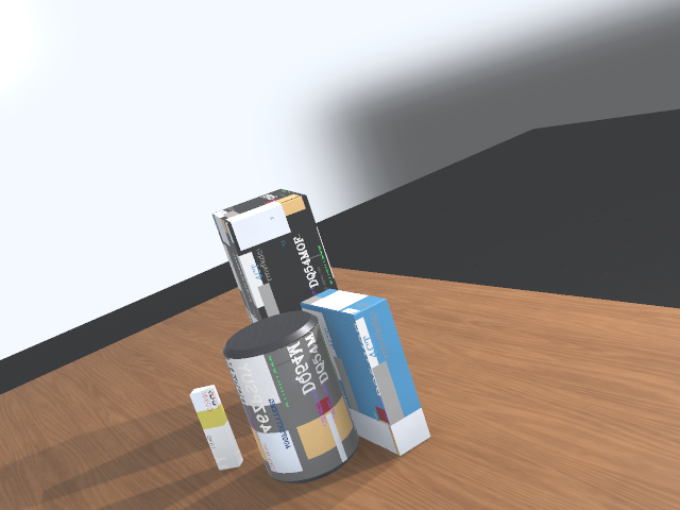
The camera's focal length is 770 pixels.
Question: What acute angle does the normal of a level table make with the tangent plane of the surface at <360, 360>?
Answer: 0°

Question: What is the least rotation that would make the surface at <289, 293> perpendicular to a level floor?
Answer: 0°

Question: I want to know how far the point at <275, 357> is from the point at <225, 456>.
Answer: 5in

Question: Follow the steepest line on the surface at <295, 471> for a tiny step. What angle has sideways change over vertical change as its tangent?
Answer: 0°

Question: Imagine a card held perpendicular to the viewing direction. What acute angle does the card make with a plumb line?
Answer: 13°

